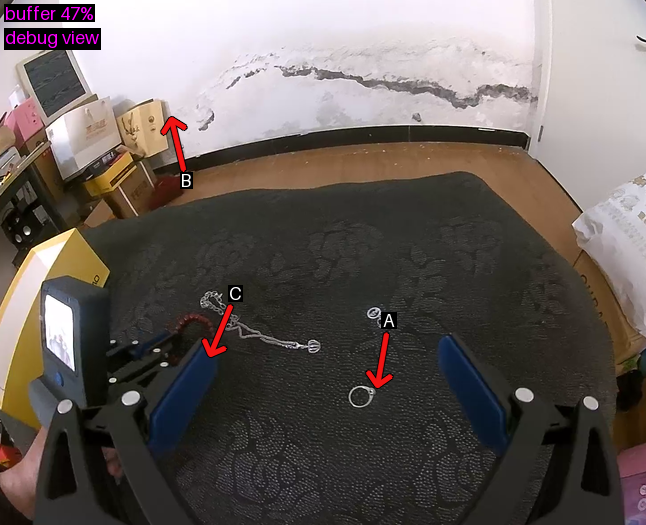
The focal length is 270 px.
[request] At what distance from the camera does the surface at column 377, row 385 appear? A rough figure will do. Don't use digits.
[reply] eight inches
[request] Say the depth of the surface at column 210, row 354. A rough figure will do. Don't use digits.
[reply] four inches
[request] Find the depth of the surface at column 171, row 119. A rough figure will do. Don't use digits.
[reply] fifty-three inches
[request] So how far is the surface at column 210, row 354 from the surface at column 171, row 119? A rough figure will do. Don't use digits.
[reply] seventy-one inches
